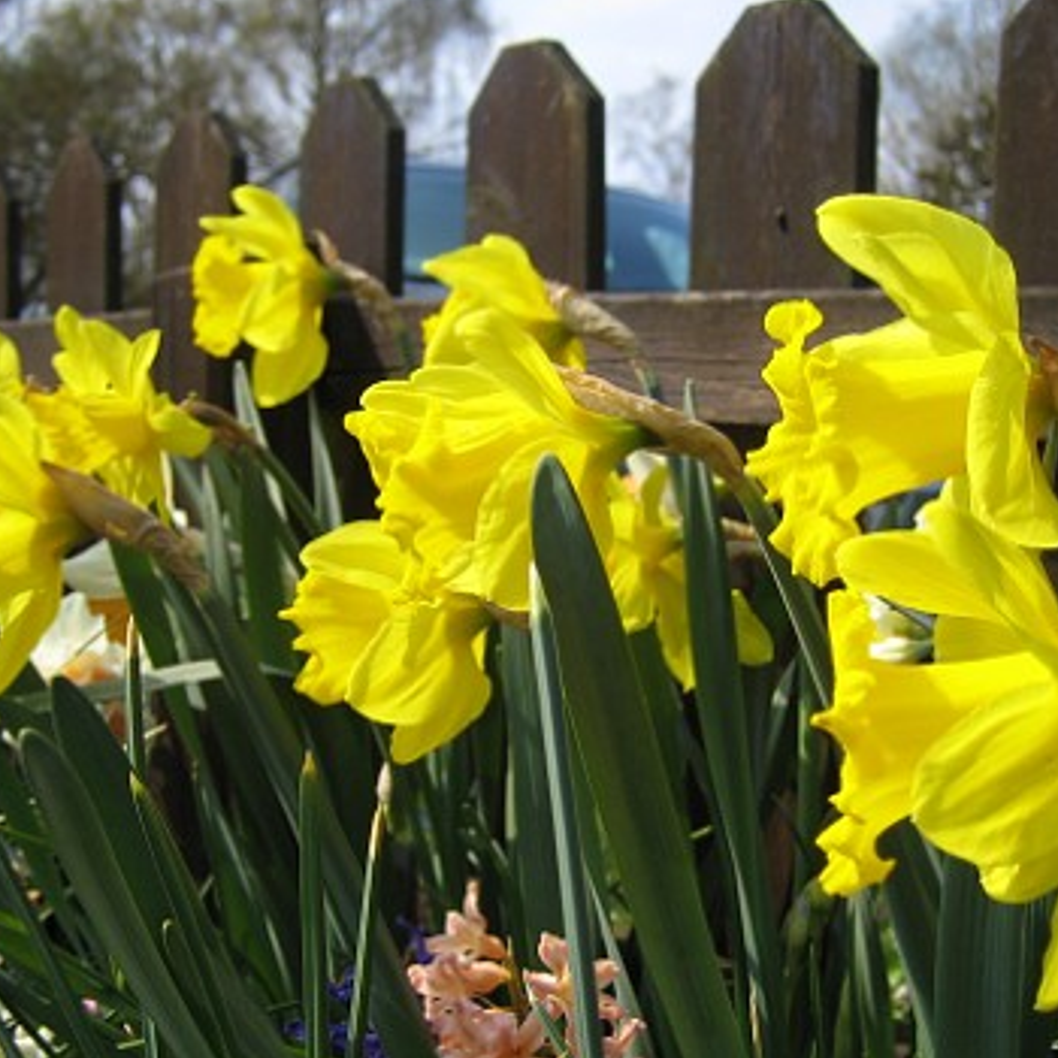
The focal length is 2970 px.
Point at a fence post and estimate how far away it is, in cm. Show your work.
Location: (176, 246)
Opposite edges: (182, 394), (197, 113)
Apparent size = √((197 − 182)² + (394 − 113)²) = 281 px
Real size ≈ 27.0 cm
Distance from the camera = focal length × real size / apparent size = 2970 × 27.0 / 281 = 285.4 cm
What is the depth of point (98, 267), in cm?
334.7
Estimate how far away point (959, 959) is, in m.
0.973
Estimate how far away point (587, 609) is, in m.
0.960
